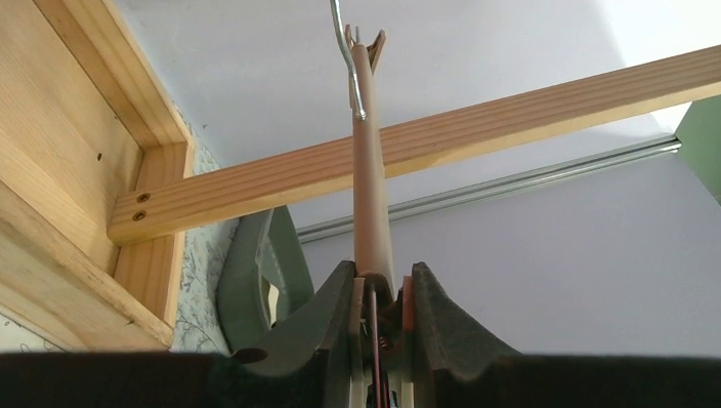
distance camera the surface at <278, 84>
[metres] Answer in a sentence.
Answer: The depth of the surface at <278, 84> is 0.627 metres.
What's the z-distance of the surface at <450, 221> from the camera (metres)? Answer in a sentence.
Answer: The depth of the surface at <450, 221> is 0.945 metres.
I'd like to know the distance between the surface at <611, 336> and the surface at <261, 234>. [metres] Answer in a sentence.
Answer: distance from the surface at <611, 336> to the surface at <261, 234> is roughly 0.644 metres
What's the depth to the surface at <378, 259> (metres)? Answer in a sentence.
Answer: The surface at <378, 259> appears at a camera distance of 0.139 metres.
depth from camera for the surface at <611, 336>
[metres] Answer in a sentence.
Answer: From the lens, the surface at <611, 336> is about 0.766 metres away.
